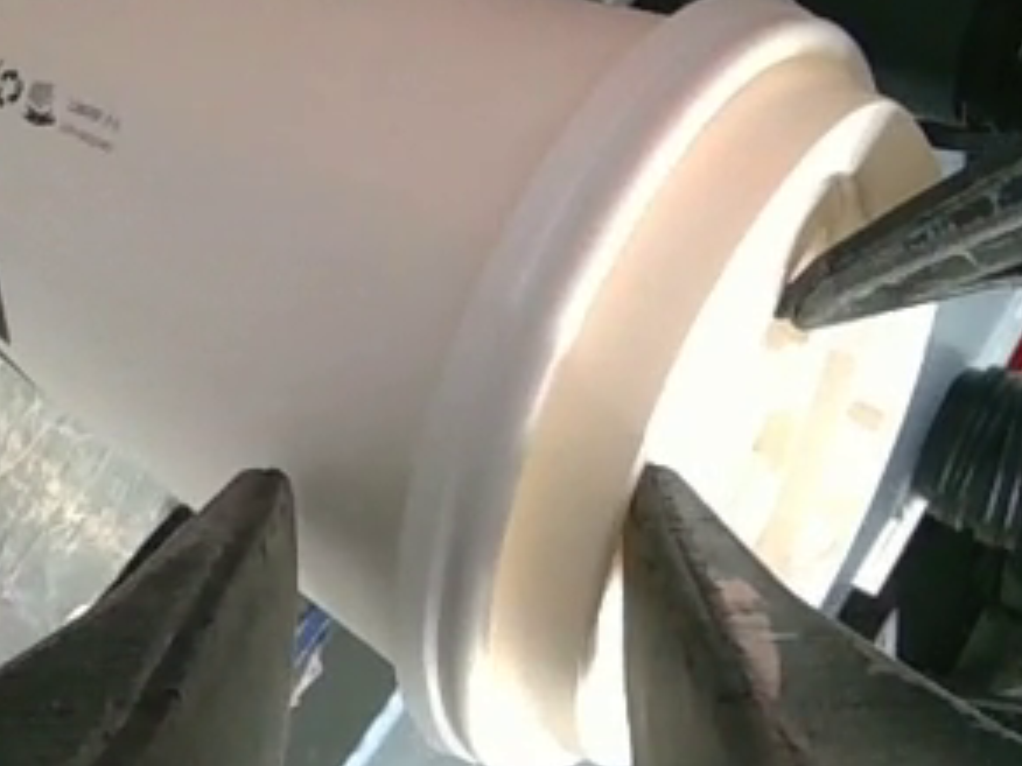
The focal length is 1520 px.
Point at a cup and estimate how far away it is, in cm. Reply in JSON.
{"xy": [365, 218], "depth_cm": 14.5}
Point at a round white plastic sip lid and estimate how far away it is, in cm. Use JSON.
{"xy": [736, 155], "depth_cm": 13.8}
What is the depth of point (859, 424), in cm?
17.8
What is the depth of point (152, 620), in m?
0.103
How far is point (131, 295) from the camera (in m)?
0.162
